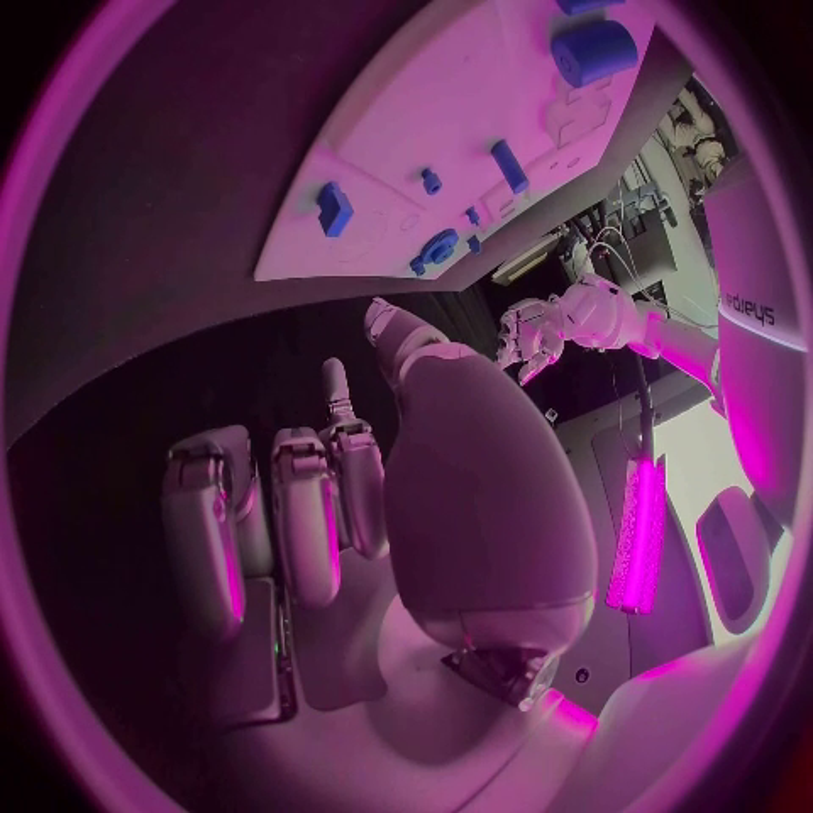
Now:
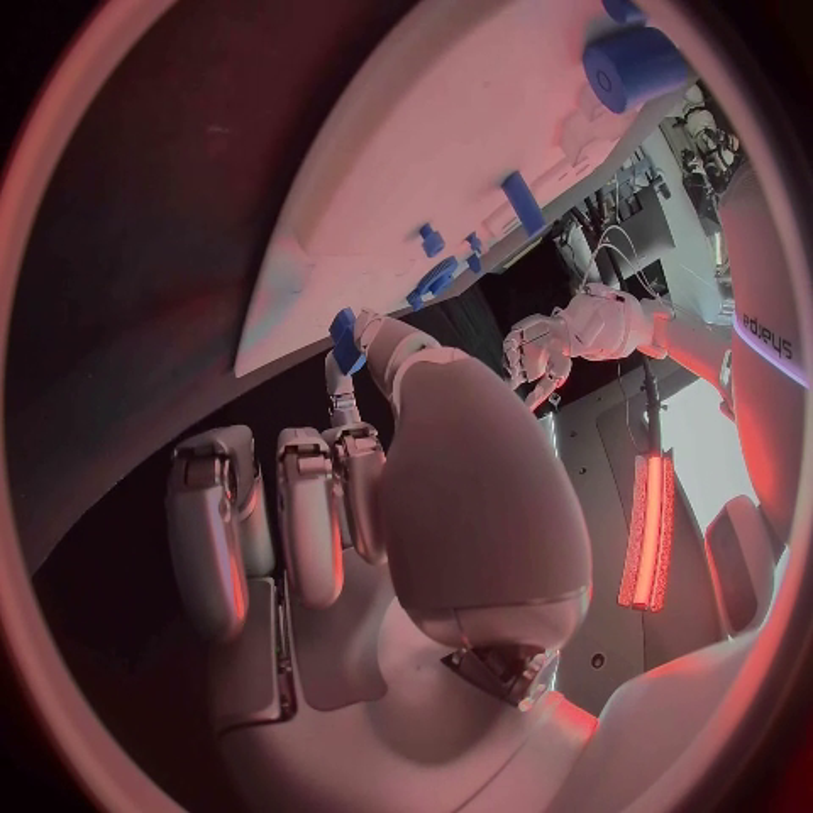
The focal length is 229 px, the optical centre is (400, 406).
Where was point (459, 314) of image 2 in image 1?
[462, 319]
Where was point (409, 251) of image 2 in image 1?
[414, 192]
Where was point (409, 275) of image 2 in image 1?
[413, 232]
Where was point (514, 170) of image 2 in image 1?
[501, 138]
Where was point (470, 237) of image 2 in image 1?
[469, 211]
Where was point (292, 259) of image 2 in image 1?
[324, 170]
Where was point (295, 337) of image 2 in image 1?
[310, 262]
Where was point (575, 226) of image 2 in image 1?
[578, 241]
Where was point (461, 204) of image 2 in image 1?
[457, 161]
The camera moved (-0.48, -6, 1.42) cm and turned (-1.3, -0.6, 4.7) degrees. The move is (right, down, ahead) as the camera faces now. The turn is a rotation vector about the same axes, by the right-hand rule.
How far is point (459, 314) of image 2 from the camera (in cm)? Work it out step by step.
In image 1: (462, 319)
Lens distortion: too large to triangulate
Estimated depth ≈ 166.3 cm
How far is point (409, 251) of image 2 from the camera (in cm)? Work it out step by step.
In image 1: (414, 192)
Lens distortion: too large to triangulate
Estimated depth ≈ 14.2 cm
